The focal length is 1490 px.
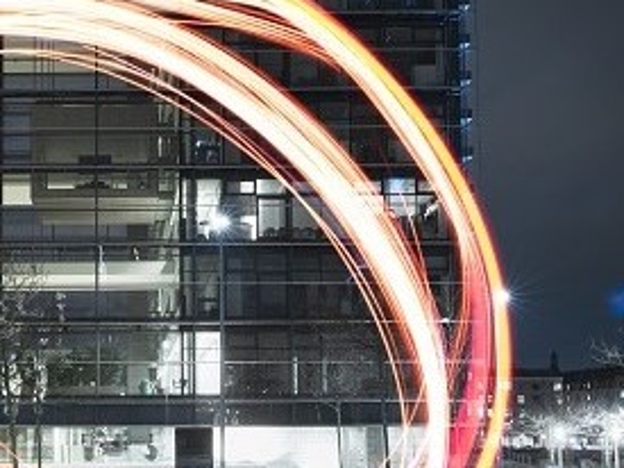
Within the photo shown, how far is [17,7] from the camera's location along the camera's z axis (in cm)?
2721

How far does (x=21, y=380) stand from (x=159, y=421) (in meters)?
8.84

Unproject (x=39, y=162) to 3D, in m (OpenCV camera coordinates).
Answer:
(-14.28, -3.84, 78.05)

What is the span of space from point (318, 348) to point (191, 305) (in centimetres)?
699

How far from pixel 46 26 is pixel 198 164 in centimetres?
5273

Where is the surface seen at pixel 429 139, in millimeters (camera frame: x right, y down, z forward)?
(1945, -1576, 25983)

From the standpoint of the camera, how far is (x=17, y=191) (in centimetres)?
7819

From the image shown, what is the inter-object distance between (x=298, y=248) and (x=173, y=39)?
178 ft

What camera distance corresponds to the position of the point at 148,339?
7813cm

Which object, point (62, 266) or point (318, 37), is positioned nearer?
point (318, 37)

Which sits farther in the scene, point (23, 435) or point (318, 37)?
point (23, 435)

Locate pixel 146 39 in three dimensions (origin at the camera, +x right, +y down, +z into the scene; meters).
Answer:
(-3.07, -3.61, 27.86)

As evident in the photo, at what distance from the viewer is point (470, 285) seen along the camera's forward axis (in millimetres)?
69283

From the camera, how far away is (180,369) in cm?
7818

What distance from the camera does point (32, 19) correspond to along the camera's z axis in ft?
88.7

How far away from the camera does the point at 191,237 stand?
7914 cm

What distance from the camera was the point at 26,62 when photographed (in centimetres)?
7906

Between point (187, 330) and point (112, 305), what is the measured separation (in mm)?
4157

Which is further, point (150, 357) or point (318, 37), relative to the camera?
point (150, 357)

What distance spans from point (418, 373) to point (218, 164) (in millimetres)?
15055

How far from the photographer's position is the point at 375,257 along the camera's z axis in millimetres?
26225
